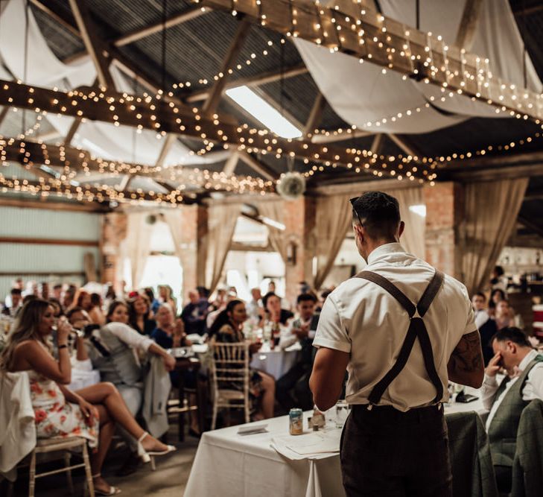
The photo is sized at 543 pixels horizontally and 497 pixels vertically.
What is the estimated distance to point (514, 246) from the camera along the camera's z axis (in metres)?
12.9

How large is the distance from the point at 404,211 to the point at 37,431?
7.82 meters

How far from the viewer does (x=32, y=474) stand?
3.75m

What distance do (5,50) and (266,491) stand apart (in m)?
6.92

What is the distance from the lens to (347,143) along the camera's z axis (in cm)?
1009

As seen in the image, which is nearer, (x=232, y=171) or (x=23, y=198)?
(x=232, y=171)

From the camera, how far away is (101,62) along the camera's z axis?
21.2 ft

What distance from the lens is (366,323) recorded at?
173 cm

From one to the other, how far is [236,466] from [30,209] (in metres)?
13.7

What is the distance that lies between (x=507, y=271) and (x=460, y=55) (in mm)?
10429

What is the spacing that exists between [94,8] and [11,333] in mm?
6183

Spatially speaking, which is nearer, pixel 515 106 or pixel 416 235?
pixel 515 106

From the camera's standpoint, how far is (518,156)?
888 cm

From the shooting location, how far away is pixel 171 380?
20.6 feet

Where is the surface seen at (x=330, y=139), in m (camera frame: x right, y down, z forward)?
(0.97, -1.79, 9.77)

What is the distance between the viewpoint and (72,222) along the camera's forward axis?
1591 centimetres

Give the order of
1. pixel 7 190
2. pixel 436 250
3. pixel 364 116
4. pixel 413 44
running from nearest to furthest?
pixel 413 44 → pixel 364 116 → pixel 436 250 → pixel 7 190

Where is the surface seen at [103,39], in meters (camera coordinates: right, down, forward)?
(-2.55, -3.19, 9.05)

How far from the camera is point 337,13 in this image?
144 inches

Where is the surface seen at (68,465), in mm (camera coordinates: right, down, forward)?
(-1495, 1594, 4371)

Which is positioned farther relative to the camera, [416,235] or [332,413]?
[416,235]

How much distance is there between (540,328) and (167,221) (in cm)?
874

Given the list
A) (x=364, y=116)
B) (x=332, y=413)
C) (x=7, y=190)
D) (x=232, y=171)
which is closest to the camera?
(x=332, y=413)
